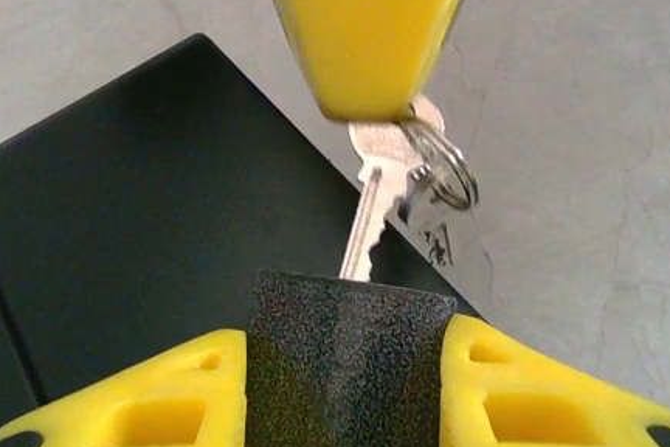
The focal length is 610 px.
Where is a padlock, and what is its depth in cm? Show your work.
Position in the image: (346, 357)
Edge pixels: (248, 377), (437, 399)
Span in the image = sqrt((437 - 248)^2 + (399 - 377)^2) = 190 px
Physical span: about 2.3 cm
Depth = focal length * physical span / span in the image = 610 * 2.3 / 190 = 7.4 cm
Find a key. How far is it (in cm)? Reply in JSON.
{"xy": [366, 210], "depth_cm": 10.4}
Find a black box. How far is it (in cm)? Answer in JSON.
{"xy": [113, 225], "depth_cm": 11.9}
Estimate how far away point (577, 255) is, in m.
0.292
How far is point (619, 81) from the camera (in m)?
0.349
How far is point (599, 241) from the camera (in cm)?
29.5
